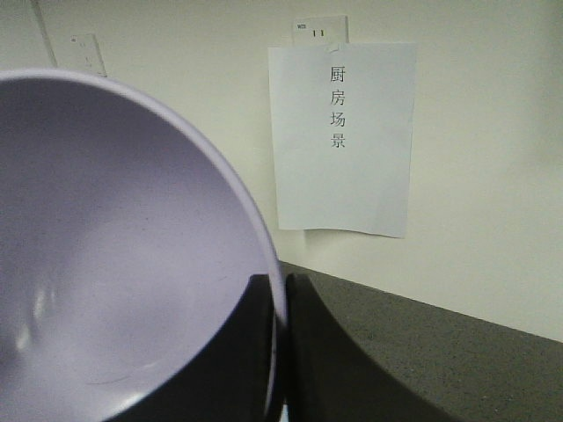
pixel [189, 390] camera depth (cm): 6
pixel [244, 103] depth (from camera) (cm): 75
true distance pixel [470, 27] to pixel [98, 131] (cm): 51
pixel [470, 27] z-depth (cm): 52
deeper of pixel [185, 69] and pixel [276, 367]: pixel [185, 69]
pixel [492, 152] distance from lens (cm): 57
